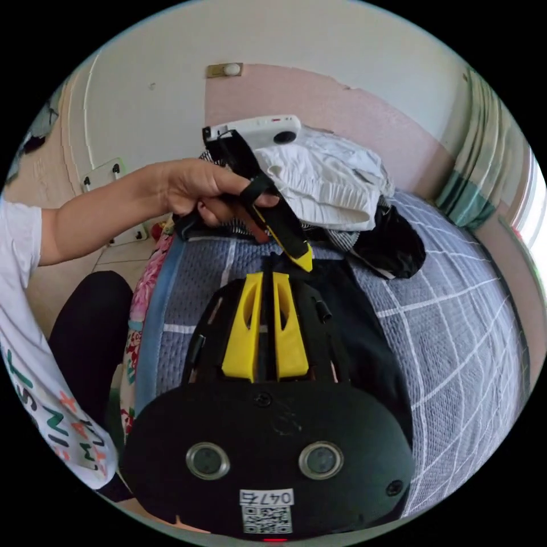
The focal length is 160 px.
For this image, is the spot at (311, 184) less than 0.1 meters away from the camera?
no
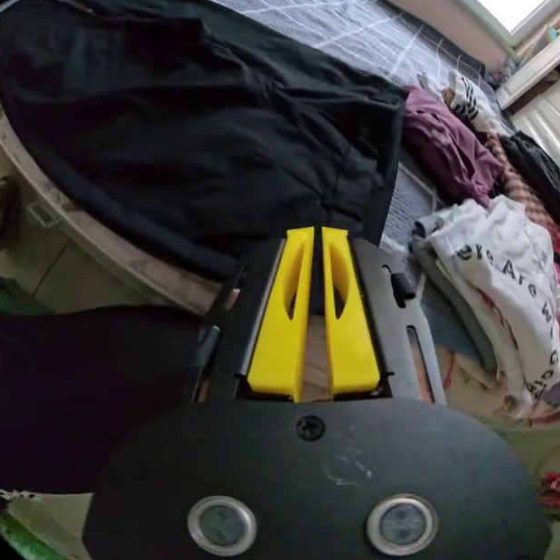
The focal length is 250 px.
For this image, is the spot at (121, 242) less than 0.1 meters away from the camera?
no
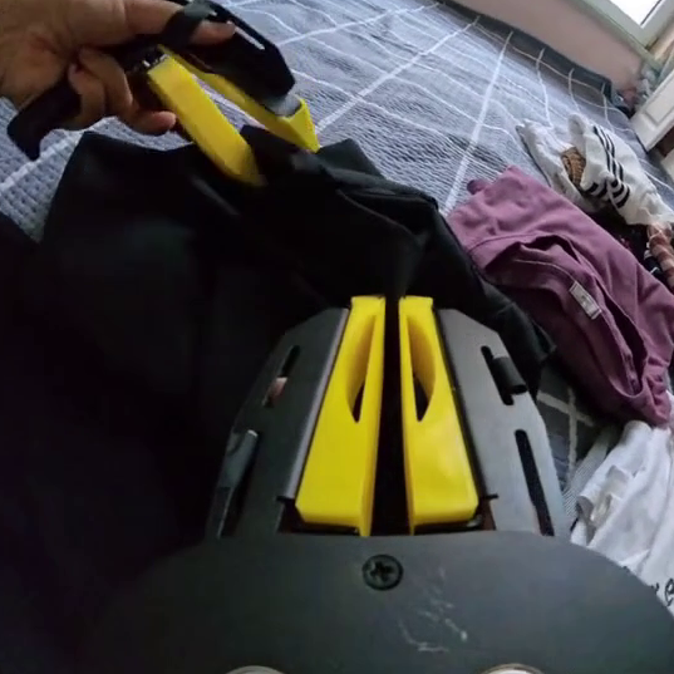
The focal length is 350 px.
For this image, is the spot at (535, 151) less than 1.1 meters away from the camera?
yes
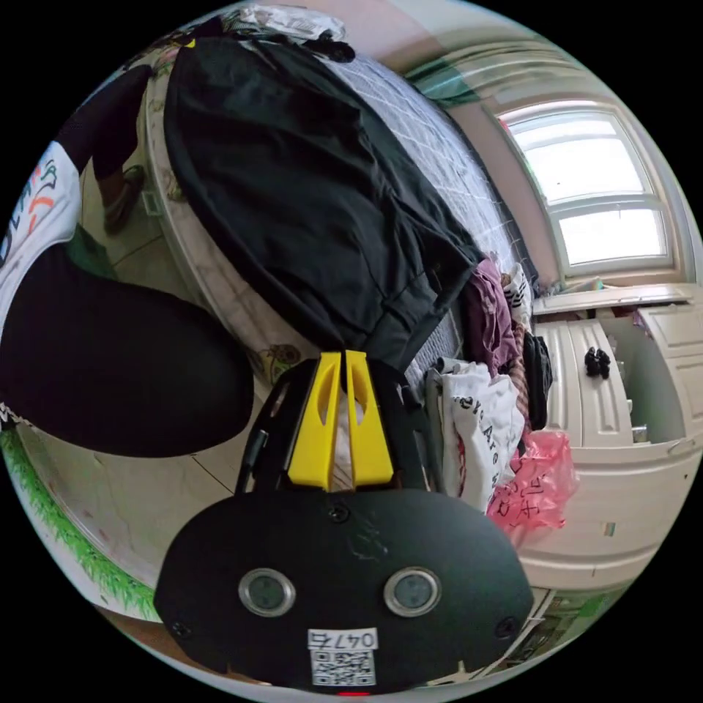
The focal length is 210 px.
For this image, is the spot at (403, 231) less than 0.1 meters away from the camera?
no
